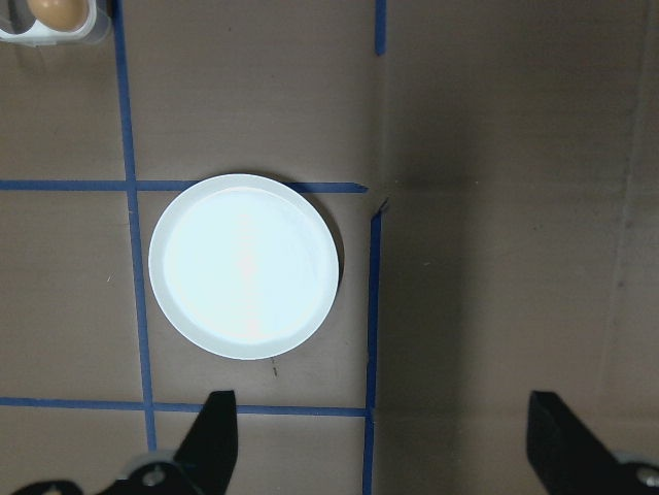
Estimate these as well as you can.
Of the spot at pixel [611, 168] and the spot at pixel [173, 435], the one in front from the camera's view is the spot at pixel [611, 168].
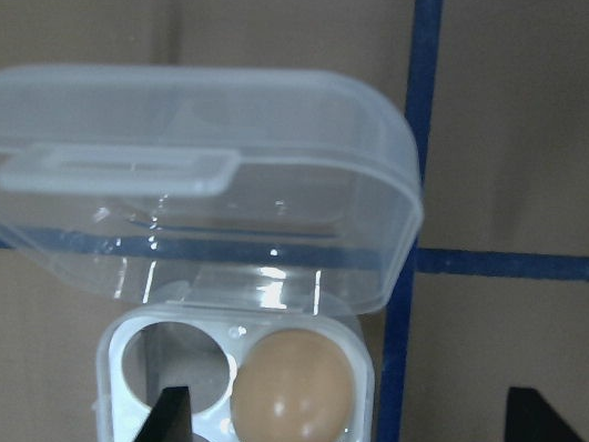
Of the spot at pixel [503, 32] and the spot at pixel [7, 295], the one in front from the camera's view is the spot at pixel [503, 32].
